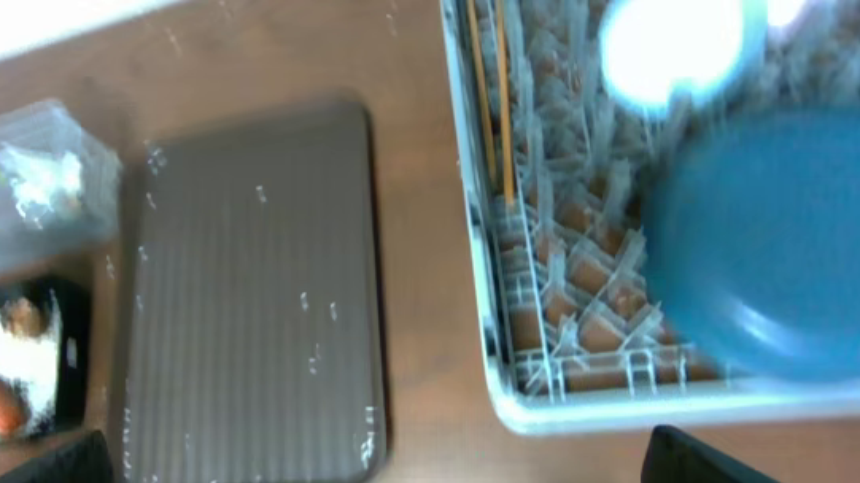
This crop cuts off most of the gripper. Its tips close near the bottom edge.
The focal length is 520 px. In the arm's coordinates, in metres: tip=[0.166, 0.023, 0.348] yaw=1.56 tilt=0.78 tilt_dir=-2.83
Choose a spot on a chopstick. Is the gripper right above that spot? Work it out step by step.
Chopstick: at (487, 132)
Where the gripper would land: (513, 451)
Error right in the image ~ -0.004 m
Error up in the image ~ 0.282 m
Image right, in the arm's axes = (cos(yaw), sin(yaw)) = (cos(1.56), sin(1.56)) = (0.011, 1.000)
Image up, in the arm's axes = (-sin(yaw), cos(yaw)) = (-1.000, 0.011)
Move = error right * image right + error up * image up = -0.004 * (0.011, 1.000) + 0.282 * (-1.000, 0.011) = (-0.282, -0.001) m
Target = tip + move = (0.166, 0.023) + (-0.282, -0.001) = (-0.116, 0.022) m
Distance to move = sqrt((-0.282)**2 + (-0.001)**2) = 0.282 m
Lined up (within 0.02 m)? 0.282 >= 0.02, so no
